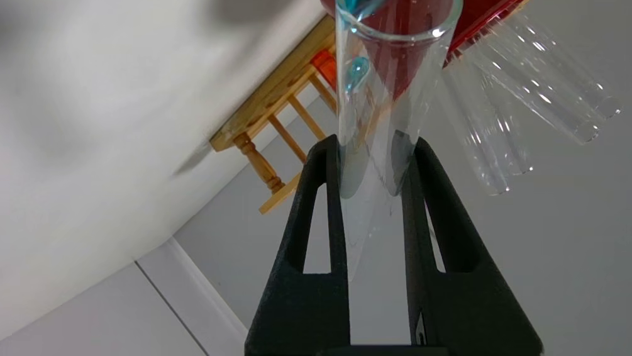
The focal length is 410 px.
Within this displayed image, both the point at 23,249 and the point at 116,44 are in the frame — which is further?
the point at 23,249

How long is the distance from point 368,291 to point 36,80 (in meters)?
0.54

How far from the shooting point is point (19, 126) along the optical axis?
17.3 cm

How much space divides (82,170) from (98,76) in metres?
0.09

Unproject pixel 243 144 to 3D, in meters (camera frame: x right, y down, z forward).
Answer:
(-0.069, -0.032, 0.396)

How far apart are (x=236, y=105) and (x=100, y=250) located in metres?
0.26

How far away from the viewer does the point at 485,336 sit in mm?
78

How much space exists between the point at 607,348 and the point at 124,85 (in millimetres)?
613

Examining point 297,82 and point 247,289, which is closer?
point 297,82

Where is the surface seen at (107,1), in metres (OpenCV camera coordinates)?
(-0.073, -0.062, 0.145)

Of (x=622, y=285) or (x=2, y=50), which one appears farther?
(x=622, y=285)

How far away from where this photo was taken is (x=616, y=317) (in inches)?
19.26

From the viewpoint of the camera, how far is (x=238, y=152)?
1.712 feet

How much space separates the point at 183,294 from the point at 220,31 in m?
0.61

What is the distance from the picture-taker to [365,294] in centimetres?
62.4

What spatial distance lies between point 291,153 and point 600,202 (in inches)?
15.74

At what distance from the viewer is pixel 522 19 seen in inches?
16.84

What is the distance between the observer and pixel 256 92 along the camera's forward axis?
0.35 m

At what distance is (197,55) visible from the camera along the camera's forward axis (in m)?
0.23

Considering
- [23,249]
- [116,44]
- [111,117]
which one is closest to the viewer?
[116,44]

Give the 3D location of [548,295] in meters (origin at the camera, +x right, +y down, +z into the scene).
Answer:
(0.298, 0.150, 0.513)

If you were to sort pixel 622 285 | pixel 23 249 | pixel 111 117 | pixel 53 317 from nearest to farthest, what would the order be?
pixel 111 117 < pixel 23 249 < pixel 622 285 < pixel 53 317

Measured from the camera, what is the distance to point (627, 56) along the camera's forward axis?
0.41m
